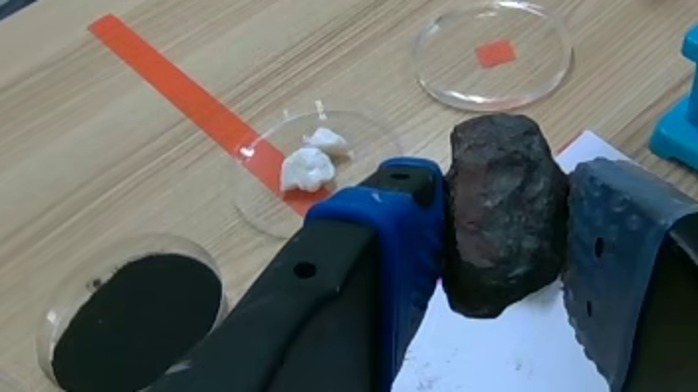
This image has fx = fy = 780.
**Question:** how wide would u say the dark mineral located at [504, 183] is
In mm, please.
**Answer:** 22 mm or so.

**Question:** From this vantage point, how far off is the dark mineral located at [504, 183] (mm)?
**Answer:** Approximately 144 mm.

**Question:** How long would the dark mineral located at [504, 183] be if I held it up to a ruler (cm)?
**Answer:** close to 4 cm

